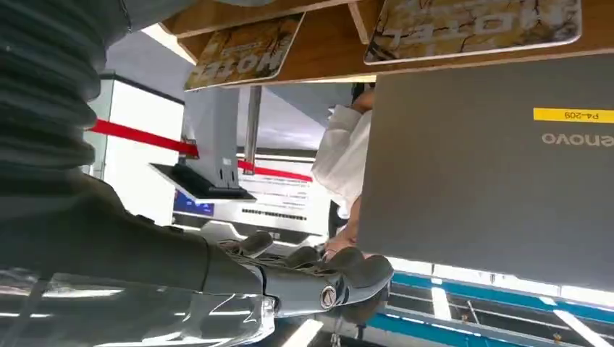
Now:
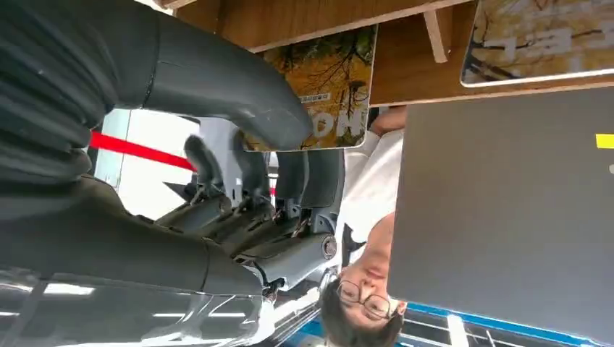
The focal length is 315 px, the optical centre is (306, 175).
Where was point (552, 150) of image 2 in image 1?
[496, 121]
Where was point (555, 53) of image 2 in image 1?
[421, 42]
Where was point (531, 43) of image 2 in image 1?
[410, 33]
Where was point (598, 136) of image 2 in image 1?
[535, 110]
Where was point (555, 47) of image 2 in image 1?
[422, 37]
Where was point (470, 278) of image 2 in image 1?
[423, 233]
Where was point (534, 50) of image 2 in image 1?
[410, 39]
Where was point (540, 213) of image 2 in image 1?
[483, 177]
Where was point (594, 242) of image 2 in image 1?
[525, 200]
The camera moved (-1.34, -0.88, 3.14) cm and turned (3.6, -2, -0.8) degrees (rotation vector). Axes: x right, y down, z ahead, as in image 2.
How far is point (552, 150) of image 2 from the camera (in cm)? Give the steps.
In image 1: (496, 121)
Lens distortion: small
Without the rotation = (496, 121) rotated by (-3.6, 2, 0.8) degrees = (510, 143)
Parallax in x = 510 - 552 = -42 px
Pixels from centre = 510 - 306 = 204 px
Depth = (focal length * move right - pixels from centre * move ahead) / parallax = (315 * (-1.34) - 204 * 3.14) / (-42) = (-422.1 - 640.56) / (-42) = -1062.66 / (-42) = 25.3 cm
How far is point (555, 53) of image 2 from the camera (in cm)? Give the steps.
In image 1: (421, 42)
Lens distortion: small
Without the rotation = (421, 42) rotated by (-3.6, 2, 0.8) degrees = (432, 65)
Parallax in x = 432 - 555 = -123 px
Pixels from centre = 432 - 306 = 126 px
Depth = (focal length * move right - pixels from centre * move ahead) / parallax = (315 * (-1.34) - 126 * 3.14) / (-123) = (-422.1 - 395.64) / (-123) = -817.74 / (-123) = 6.6 cm
